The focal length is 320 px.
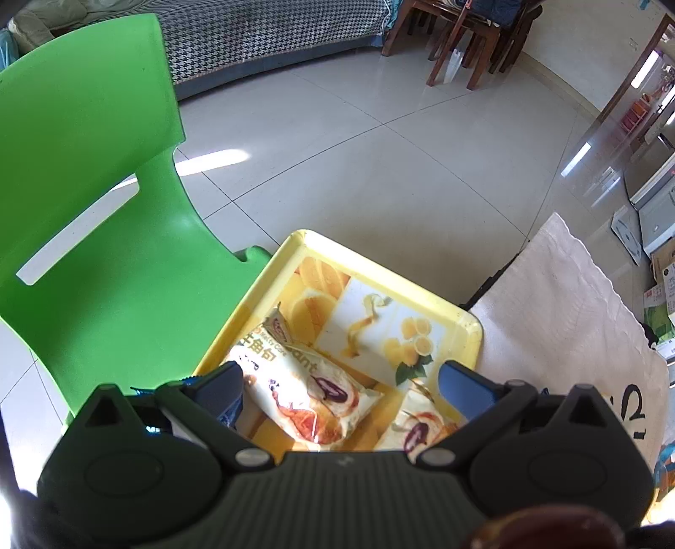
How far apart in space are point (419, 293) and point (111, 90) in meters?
0.351

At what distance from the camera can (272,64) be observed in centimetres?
92.0

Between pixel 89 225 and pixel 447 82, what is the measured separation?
163.4cm

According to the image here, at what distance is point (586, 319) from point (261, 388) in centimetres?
42.0

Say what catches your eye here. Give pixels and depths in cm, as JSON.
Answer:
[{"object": "green plastic chair", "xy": [97, 211], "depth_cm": 59.4}, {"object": "yellow tray", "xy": [473, 334], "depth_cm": 31.2}]

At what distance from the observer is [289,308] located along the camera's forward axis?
0.291 meters

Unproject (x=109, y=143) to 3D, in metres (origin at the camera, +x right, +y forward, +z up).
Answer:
(-0.208, 0.195, 0.130)

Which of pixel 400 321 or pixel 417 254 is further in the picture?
pixel 417 254

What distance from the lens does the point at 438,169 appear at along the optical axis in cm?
88.1

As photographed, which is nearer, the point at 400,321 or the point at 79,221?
the point at 400,321

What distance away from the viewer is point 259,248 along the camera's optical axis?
0.326 metres

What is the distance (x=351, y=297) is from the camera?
1.021 feet

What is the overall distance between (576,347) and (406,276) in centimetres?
40.6

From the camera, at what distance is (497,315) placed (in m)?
0.312

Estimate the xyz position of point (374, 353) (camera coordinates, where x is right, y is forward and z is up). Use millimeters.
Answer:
(27, 289, -58)

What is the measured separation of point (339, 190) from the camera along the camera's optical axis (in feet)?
2.448

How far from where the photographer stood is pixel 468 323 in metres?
0.317

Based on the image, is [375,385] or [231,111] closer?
[375,385]
